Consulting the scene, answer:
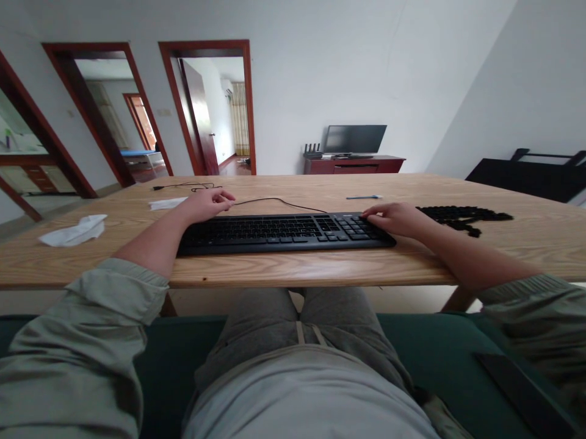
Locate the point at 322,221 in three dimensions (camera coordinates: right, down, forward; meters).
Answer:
(0.062, 0.007, 0.431)

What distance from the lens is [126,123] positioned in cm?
456.2

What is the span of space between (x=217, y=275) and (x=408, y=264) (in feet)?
1.006

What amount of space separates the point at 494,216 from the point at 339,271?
0.479 m

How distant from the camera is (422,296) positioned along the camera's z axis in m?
1.088

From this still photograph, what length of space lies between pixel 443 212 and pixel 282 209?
408 mm

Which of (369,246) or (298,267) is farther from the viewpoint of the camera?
(369,246)

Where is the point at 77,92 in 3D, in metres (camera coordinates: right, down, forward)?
(-2.288, -1.785, 1.646)

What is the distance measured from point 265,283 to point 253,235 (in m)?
0.124

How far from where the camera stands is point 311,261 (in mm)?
326

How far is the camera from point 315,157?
93.66 inches

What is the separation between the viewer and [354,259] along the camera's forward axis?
1.115 feet

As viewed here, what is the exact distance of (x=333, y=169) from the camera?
2381mm

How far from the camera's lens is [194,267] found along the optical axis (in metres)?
0.286

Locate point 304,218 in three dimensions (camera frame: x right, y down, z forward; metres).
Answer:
(0.024, -0.003, 0.438)

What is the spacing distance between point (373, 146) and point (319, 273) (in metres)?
2.793

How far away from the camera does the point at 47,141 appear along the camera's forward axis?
160.9cm

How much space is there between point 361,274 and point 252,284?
0.548 ft

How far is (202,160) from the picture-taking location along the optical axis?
8.680 ft
